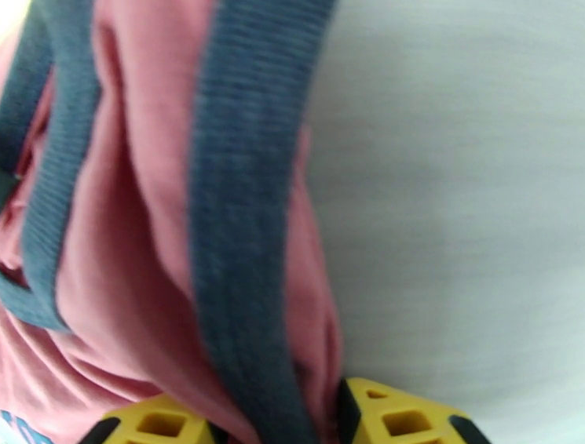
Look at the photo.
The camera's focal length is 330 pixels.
The camera sees the spot at (495, 38) at a depth of 2.4 inches.
The camera sees the spot at (502, 214) at a depth of 2.7 inches.
The camera sees the spot at (416, 74) at a depth of 2.7 inches.
The camera sees the spot at (27, 245) at a depth of 3.0 inches.
The camera sees the spot at (519, 332) at a depth of 2.8 inches.
The camera sees the spot at (171, 383) at a depth of 2.5 inches.
The distance between the camera and the spot at (100, 201) comes out to 2.6 inches.
